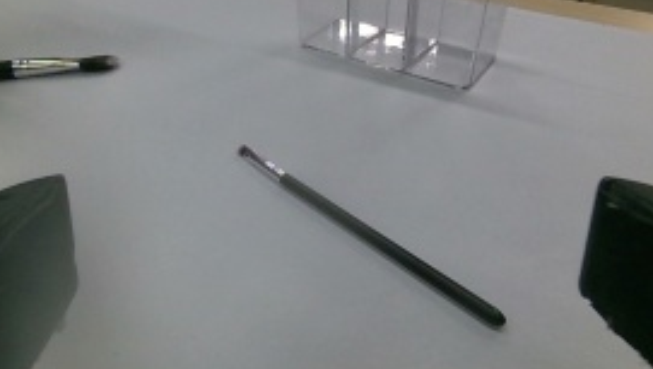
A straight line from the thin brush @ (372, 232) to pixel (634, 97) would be 19.6cm long.
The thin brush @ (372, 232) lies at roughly 22.7cm from the camera.
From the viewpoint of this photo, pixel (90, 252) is 21.9cm away.
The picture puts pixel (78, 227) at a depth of 23.0cm.
